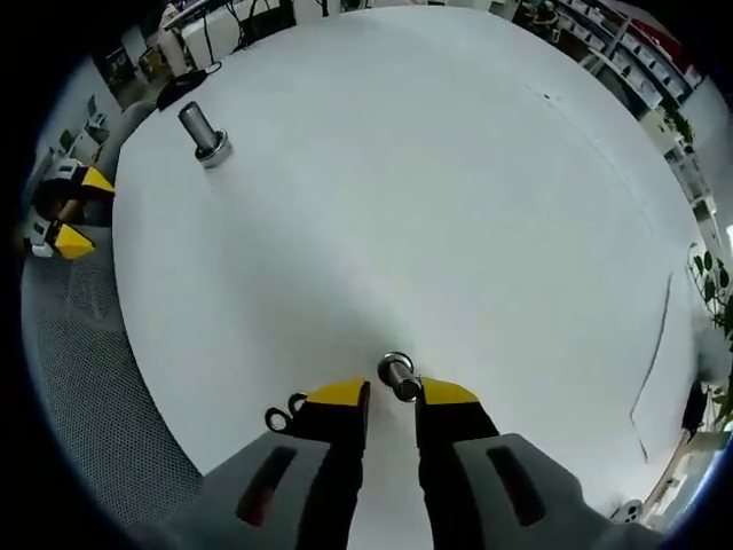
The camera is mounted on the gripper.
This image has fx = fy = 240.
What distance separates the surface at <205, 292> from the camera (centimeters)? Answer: It's about 14.2 centimeters away.
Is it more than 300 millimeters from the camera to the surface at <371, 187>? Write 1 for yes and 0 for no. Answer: 0
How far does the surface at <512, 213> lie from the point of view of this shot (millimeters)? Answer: 164 millimeters, roughly.
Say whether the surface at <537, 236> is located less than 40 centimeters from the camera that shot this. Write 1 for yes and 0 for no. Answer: 1
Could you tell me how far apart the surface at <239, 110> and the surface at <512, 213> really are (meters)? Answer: Around 0.298 meters.
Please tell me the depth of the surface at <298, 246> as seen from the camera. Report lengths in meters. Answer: The surface at <298, 246> sits about 0.152 meters away.
